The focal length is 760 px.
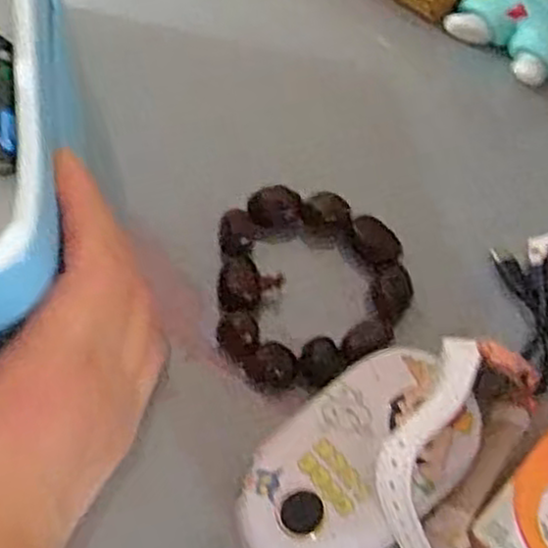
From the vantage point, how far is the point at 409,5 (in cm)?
37.1

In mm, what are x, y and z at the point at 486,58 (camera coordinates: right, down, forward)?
(103, -105, 371)

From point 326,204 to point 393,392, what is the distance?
8.8 centimetres

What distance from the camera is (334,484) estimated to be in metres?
0.267

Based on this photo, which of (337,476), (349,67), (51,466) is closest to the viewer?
(51,466)

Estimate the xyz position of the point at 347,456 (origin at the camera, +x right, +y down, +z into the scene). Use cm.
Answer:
(2.6, 6.5, 27.2)

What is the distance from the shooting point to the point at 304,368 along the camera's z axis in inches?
11.80

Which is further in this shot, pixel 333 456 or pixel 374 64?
pixel 374 64

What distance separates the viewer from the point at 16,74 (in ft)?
0.739

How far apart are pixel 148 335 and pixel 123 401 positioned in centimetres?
3.0

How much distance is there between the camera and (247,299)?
0.310 meters

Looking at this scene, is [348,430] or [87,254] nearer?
[87,254]

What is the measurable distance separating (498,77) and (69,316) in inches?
9.64

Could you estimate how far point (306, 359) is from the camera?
0.986ft

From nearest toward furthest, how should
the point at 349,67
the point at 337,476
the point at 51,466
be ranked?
the point at 51,466
the point at 337,476
the point at 349,67

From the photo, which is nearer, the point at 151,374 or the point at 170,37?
the point at 151,374

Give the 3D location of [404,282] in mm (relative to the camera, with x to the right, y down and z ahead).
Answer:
(55, 4, 318)

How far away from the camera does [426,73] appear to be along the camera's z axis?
369 millimetres

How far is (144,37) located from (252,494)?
228 millimetres

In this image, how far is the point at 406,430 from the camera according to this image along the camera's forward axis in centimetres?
26.3

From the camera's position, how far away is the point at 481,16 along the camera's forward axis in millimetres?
361

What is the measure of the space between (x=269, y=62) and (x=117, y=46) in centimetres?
7.5

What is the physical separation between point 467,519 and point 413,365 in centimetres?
5.8
